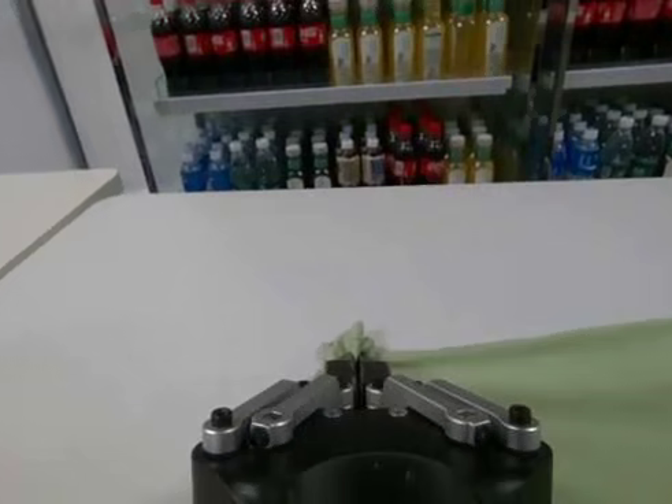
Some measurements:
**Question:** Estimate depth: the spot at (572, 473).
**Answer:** around 16.9 centimetres

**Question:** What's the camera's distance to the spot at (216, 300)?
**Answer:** around 27.9 centimetres

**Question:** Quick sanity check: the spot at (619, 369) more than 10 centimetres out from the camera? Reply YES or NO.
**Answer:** YES

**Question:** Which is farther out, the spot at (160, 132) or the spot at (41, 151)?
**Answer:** the spot at (41, 151)

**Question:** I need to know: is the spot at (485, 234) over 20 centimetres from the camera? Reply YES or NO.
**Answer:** YES

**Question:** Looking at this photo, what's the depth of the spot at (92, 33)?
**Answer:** around 168.9 centimetres

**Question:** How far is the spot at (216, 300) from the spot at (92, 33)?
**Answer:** around 185.4 centimetres

